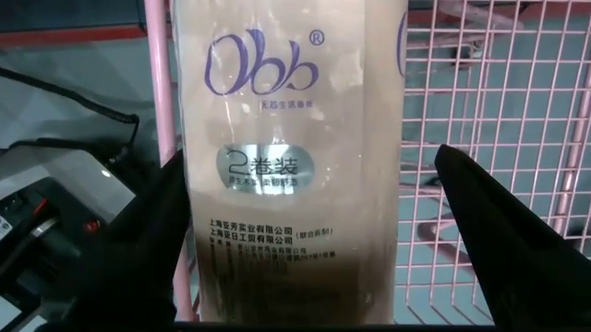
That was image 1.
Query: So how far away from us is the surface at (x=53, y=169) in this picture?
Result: 614 millimeters
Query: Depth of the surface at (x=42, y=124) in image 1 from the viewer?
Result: 806 millimeters
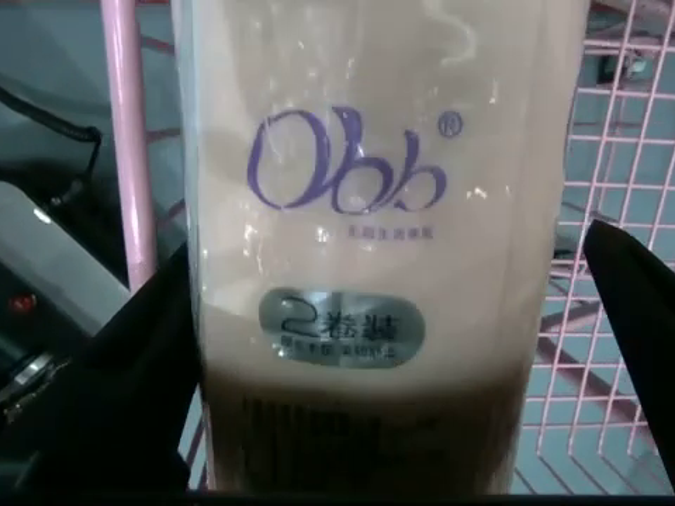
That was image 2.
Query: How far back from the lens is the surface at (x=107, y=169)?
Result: 786 millimeters
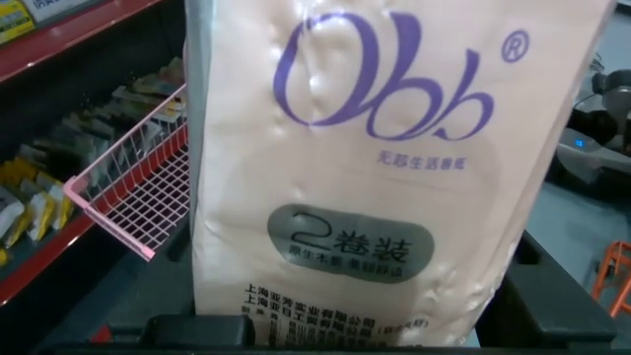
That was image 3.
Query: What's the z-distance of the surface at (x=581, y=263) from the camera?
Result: 1285 millimeters
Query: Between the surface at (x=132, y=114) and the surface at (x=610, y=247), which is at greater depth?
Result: The surface at (x=610, y=247)
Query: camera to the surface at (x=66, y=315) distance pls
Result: 1041 millimeters
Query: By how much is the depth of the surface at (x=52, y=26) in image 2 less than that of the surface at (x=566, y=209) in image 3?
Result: 690 millimeters
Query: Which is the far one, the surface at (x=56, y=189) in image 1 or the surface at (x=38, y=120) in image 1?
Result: The surface at (x=38, y=120) in image 1
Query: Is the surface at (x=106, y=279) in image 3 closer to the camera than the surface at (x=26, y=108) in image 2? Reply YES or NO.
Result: NO
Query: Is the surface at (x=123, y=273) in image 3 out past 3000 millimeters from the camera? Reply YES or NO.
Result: NO
